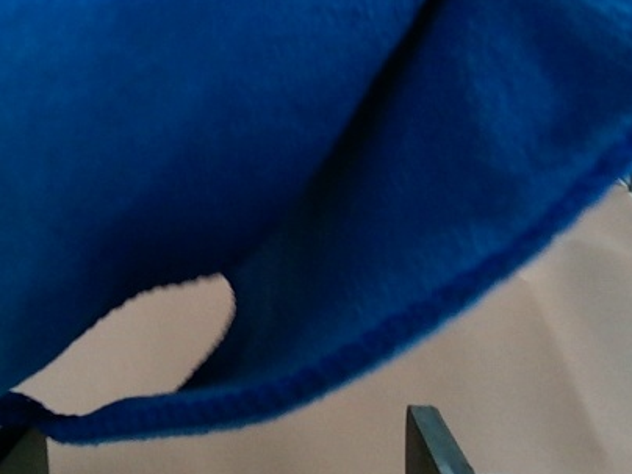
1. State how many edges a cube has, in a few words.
twelve edges
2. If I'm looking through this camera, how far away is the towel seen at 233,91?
8.9 cm
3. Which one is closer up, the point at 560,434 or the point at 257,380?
the point at 257,380
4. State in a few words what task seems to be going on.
handling a cloth
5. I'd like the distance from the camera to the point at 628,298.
71.7 cm
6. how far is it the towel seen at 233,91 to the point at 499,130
3.9 cm
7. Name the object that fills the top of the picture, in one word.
towel
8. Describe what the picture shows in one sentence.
A blue fabric with a stitched edge hangs in folds close to the camera, above a plain beige surface, with dark gripper tips at the bottom edge.
